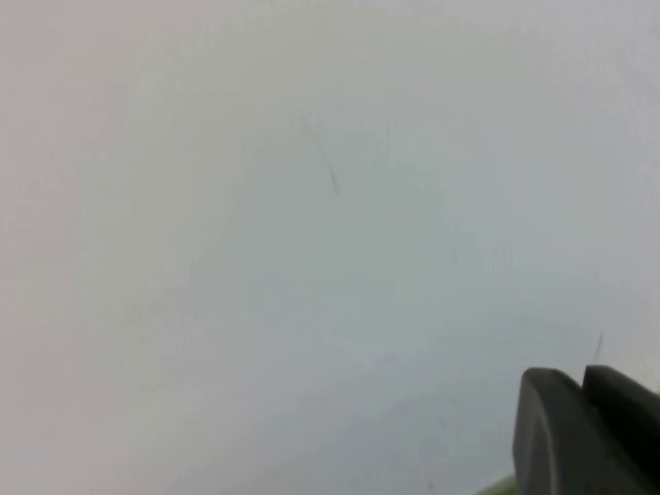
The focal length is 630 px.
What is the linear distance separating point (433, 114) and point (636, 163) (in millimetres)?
169

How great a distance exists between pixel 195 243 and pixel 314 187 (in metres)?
0.07

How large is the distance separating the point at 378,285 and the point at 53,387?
18.9 centimetres

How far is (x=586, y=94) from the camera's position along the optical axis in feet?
1.27

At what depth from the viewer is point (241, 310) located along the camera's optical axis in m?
0.35

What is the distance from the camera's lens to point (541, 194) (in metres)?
0.41

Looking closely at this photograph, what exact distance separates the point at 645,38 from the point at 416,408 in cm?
28.1

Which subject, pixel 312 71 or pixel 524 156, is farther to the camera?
pixel 524 156

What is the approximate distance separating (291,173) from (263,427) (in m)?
0.17

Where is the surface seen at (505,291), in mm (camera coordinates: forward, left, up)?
(431, -120, -26)

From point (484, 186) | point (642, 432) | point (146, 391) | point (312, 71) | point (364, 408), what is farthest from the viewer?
point (364, 408)

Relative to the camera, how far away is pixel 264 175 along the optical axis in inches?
12.71

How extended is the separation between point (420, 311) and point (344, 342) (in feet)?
0.18

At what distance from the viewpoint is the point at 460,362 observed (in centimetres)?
44.3

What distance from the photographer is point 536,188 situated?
403mm

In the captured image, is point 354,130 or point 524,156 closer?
point 354,130

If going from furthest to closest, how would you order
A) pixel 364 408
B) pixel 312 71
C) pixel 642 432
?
pixel 364 408
pixel 312 71
pixel 642 432

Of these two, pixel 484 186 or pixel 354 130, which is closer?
pixel 354 130

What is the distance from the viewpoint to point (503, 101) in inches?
14.37

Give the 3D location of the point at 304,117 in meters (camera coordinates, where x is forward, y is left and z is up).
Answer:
(0.317, 0.013, 0.069)

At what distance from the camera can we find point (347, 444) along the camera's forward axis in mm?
432

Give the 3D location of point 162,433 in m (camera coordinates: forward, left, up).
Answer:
(0.366, 0.097, -0.105)

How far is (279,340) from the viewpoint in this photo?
37.2cm
